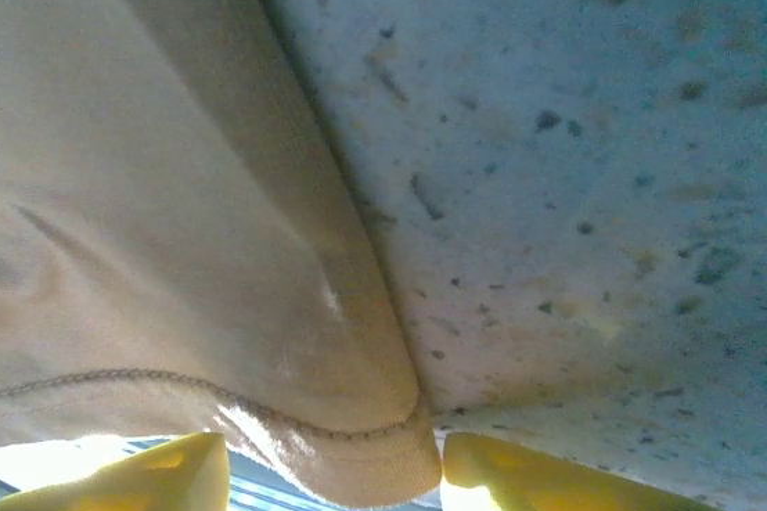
Query: If this photo were flipped horizontally, would the stitched hem at x=112, y=374 appear on the right or left side of the gripper?
Result: right
Query: Should someone push the stitched hem at x=112, y=374 rightward, as the camera sees it, to bring it within the gripper's reach?
Result: yes
